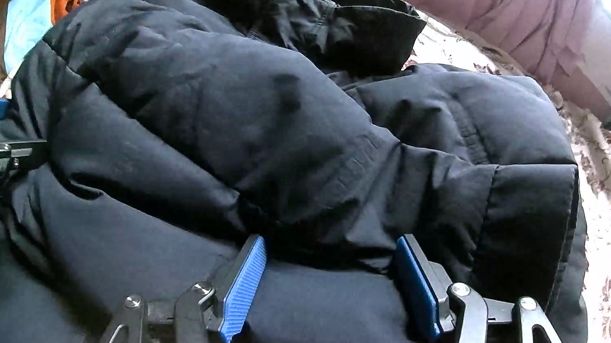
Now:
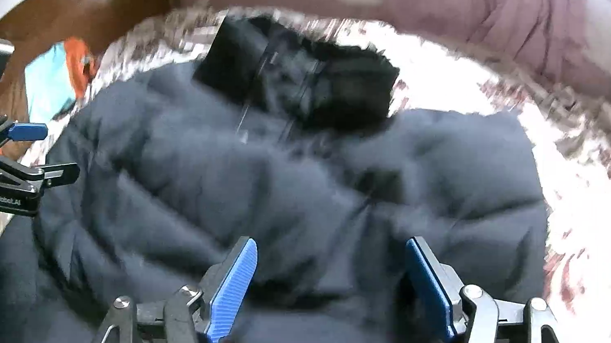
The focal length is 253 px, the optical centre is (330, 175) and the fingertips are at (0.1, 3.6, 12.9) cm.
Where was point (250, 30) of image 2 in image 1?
out of view
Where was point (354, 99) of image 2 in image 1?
[378, 39]
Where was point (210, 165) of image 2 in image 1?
[216, 72]
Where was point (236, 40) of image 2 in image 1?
out of view
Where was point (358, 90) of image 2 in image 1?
[383, 31]
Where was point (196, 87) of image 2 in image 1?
[197, 5]
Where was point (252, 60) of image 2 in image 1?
out of view
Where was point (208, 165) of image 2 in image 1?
[214, 72]
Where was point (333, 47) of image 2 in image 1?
out of view
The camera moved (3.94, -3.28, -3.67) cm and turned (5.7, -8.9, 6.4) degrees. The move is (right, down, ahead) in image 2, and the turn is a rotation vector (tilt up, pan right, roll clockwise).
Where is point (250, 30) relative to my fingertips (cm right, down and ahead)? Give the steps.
In image 1: out of view, so can't triangulate
Depth ≈ 25.7 cm
Right of the camera ≈ -9.7 cm
Down from the camera ≈ -17.5 cm
Offset = (right, down, depth) − fingertips = (-9.7, -17.5, 25.7) − (0.1, 3.6, 12.9) = (-9.8, -21.1, 12.8) cm
Is that point where the fingertips would close? no
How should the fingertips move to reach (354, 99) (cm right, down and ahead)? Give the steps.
In image 1: (378, 39)
Lens distortion: significant, but it mostly cancels in the depth
Without the rotation = (378, 39) rotated by (-5.7, 8.9, -6.4) degrees = (403, 59)
Disparity in x = 403 − 354 = 49 px
Pixels from centre = 403 − 330 = 73 px
Depth = (focal length × move right − pixels from centre × move ahead) / disparity = (253 × 3.94 − 73 × (-3.67)) / 49 = (996.82 − (-267.91)) / 49 = 1264.73 / 49 = 25.8 cm
Right of the camera ≈ 2.6 cm
Down from the camera ≈ -8.0 cm
Offset = (right, down, depth) − fingertips = (2.6, -8.0, 25.8) − (0.1, 3.6, 12.9) = (2.5, -11.6, 12.9) cm
Is that point where the fingertips would close? no
